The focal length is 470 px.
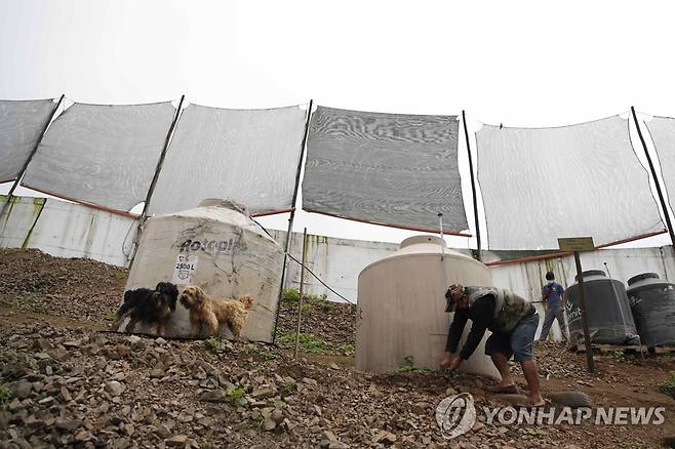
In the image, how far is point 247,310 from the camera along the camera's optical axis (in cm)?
670

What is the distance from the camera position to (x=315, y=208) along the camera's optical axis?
420 inches

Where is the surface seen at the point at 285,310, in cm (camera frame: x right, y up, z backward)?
(-127, -210, -1161)

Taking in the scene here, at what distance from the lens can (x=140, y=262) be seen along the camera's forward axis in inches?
267

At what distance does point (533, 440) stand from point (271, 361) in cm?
278

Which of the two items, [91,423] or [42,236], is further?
[42,236]

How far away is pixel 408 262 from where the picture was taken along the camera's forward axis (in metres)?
6.11

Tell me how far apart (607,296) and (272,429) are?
285 inches

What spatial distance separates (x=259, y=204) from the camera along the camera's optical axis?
10742 millimetres

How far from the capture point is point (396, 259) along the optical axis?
20.4ft

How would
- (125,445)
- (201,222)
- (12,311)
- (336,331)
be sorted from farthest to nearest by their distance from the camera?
(336,331), (12,311), (201,222), (125,445)

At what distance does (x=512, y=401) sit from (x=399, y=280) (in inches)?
76.0

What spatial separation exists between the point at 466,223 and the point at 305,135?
4408 millimetres

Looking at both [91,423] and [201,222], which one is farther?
[201,222]

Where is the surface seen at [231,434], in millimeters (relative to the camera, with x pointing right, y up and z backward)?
(-804, -1589, -3588)

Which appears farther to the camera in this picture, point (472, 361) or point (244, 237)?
point (244, 237)

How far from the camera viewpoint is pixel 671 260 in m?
11.4

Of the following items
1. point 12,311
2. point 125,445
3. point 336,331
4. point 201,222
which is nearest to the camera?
point 125,445

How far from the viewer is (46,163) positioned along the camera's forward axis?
11742 mm

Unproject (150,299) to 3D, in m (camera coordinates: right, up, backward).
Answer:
(-2.43, -0.98, -6.15)

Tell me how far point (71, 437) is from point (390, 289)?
3877mm

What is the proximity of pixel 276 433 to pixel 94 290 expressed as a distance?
27.7 feet

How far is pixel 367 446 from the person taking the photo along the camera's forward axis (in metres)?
3.63
